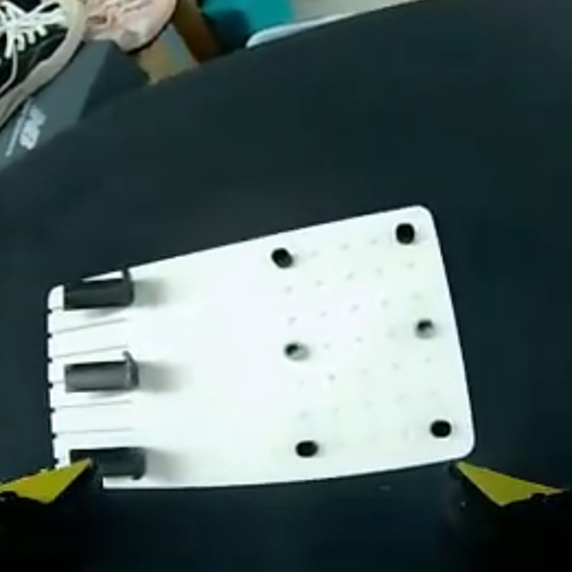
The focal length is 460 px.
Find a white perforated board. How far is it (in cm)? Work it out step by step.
Pixel: (224, 406)
Opposite edges: (232, 246), (271, 481)
Apparent size = √((271 - 232)² + (481 - 246)²) = 238 px
Real size ≈ 15.8 cm
Depth = focal length · real size / apparent size = 460 · 15.8 / 238 = 30.5 cm
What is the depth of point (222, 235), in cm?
32.8
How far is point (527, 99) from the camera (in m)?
0.289
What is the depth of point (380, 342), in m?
0.274
